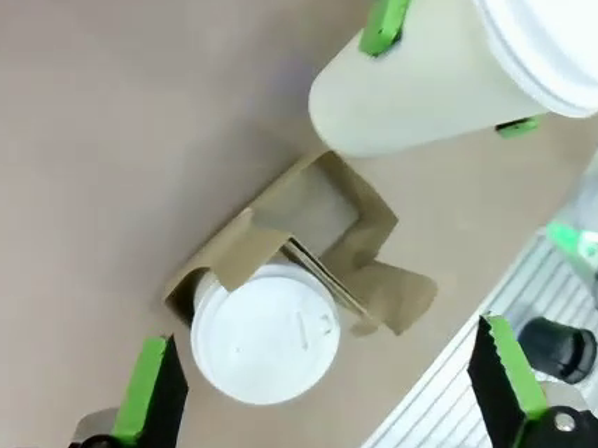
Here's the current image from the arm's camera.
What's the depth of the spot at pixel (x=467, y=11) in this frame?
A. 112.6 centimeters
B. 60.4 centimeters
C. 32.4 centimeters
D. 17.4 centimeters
D.
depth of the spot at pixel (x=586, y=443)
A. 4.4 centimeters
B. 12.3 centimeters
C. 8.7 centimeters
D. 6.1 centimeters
C.
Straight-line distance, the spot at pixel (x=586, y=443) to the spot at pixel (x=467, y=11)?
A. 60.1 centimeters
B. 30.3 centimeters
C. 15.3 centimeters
C.
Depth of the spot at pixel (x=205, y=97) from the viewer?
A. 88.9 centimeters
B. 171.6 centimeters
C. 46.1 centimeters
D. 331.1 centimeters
C.
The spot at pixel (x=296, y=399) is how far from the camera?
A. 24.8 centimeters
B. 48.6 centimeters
B.
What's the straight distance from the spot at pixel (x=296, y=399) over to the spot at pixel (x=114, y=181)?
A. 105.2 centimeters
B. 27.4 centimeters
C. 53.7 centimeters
B.
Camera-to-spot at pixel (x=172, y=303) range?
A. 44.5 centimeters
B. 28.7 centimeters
A.
